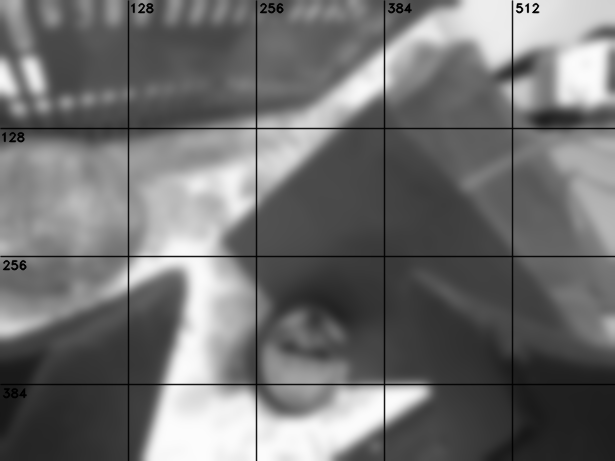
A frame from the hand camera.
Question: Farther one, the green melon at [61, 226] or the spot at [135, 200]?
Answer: The spot at [135, 200].

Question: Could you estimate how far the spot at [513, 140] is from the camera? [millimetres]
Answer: 248 mm.

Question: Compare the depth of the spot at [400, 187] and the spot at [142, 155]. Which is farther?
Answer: The spot at [142, 155].

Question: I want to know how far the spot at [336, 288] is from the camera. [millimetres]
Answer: 303 mm.

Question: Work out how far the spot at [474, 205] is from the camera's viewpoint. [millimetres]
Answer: 183 mm.

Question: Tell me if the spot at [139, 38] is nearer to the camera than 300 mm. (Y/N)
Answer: Y.

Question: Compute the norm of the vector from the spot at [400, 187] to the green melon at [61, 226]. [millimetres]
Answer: 206 mm.

